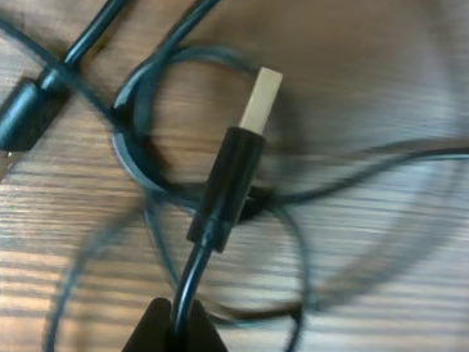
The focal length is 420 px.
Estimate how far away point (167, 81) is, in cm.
10.2
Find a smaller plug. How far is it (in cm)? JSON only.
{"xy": [215, 219], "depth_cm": 9.0}
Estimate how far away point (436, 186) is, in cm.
13.0
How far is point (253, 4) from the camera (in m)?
0.099
